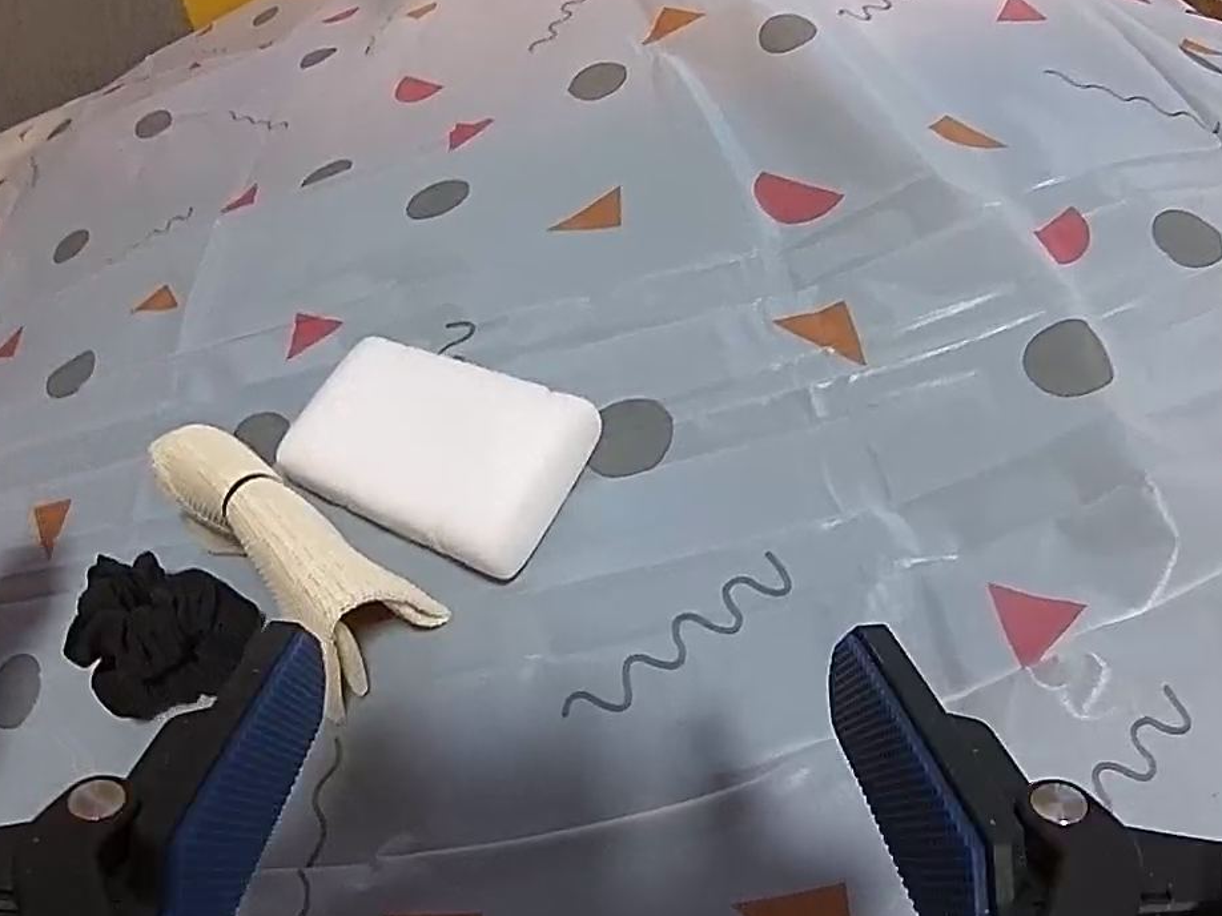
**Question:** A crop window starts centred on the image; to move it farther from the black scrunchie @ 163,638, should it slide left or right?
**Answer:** right

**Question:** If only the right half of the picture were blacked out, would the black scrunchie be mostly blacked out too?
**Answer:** no

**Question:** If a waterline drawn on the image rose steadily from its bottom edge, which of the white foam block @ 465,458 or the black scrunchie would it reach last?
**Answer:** the white foam block

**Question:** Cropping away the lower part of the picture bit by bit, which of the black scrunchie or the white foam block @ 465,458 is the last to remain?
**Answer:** the white foam block

